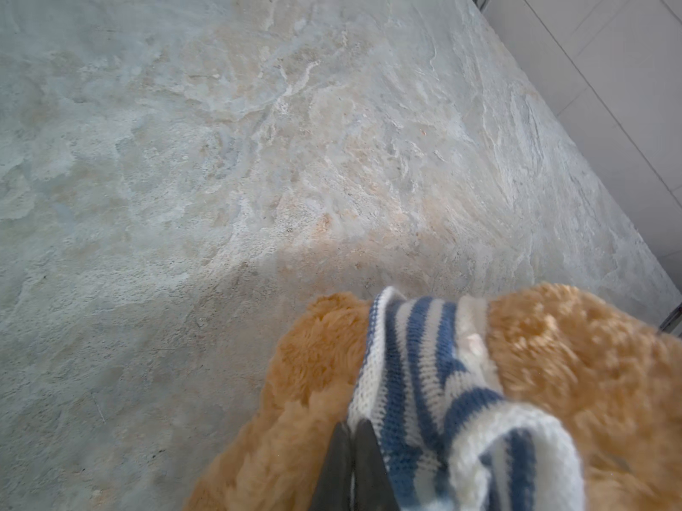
[request] Please report the distance between the lens and pixel (197,279). Use a full sentence.
[reply] The camera is separated from pixel (197,279) by 27.0 centimetres.
[request] Please report the distance between the lens and pixel (336,454). Use a full sentence.
[reply] The camera is separated from pixel (336,454) by 7.3 centimetres.
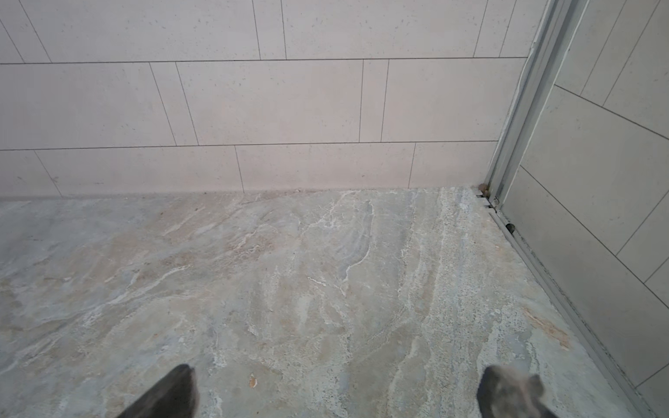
[request] Please report the distance between the lens and pixel (339,104). Use a full sentence.
[reply] The camera is separated from pixel (339,104) by 46.8 centimetres.
[request] Please report the distance between the lens and pixel (122,267). Use a full sentence.
[reply] The camera is separated from pixel (122,267) by 38.5 centimetres.
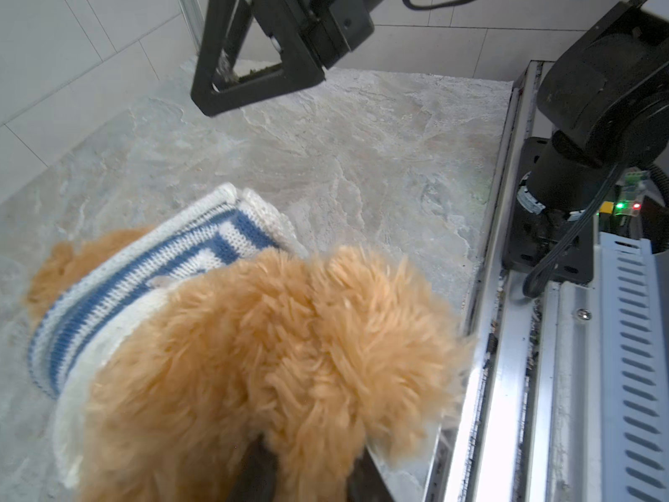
[request] Please report the distance between the lens and pixel (105,411). Use a full sentence.
[reply] The camera is separated from pixel (105,411) by 7.8 centimetres.
[request] Please report the distance between the lens and pixel (589,354). Use a full sentence.
[reply] The camera is separated from pixel (589,354) by 24.8 centimetres.
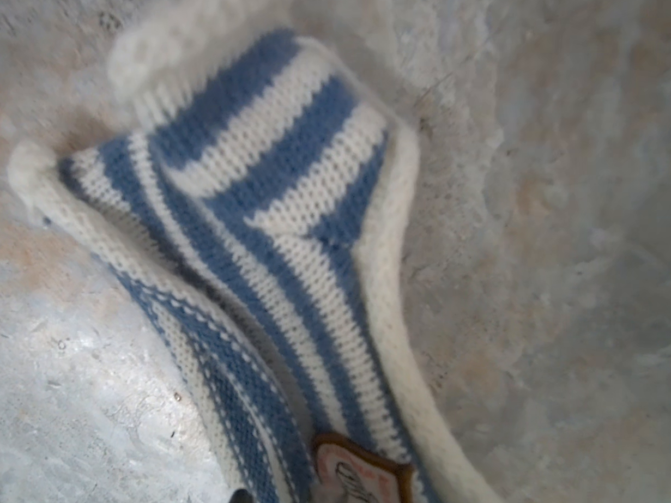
[request] Please report the distance between the lens and pixel (188,432). Use a full sentence.
[reply] The camera is separated from pixel (188,432) by 10.7 centimetres.
[request] Please report the distance between the lens and pixel (647,32). Use a full sentence.
[reply] The camera is separated from pixel (647,32) by 11.8 centimetres.
